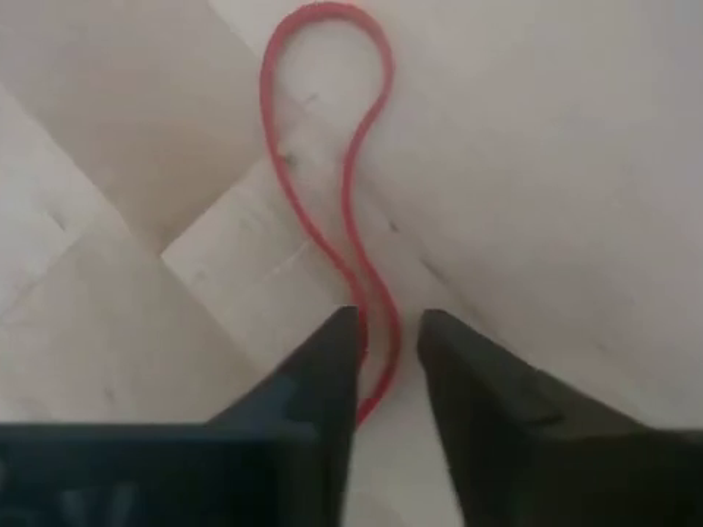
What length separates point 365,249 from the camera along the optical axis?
9.5cm

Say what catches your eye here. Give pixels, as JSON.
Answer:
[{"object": "red rubber band", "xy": [324, 191]}]

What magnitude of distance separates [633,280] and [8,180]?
0.129 metres

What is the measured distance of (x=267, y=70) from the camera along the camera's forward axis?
0.093m

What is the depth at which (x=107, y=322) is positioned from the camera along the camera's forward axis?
0.094 m

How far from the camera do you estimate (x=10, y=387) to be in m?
0.095

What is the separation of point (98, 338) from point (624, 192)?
110 millimetres

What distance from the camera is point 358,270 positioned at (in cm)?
9.6

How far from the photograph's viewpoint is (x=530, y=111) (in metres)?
0.094

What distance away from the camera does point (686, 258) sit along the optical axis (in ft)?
0.317

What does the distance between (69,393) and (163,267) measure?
0.033 metres

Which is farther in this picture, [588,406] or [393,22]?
[393,22]

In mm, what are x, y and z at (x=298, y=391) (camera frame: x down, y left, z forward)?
(18, 8, 69)

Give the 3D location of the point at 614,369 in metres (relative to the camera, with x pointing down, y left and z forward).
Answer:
(0.022, -0.055, 0.099)

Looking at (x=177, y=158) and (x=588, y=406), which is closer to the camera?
(x=588, y=406)

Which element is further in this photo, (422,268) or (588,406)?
(422,268)

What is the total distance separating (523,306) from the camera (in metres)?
0.097

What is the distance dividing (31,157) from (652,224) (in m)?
0.126
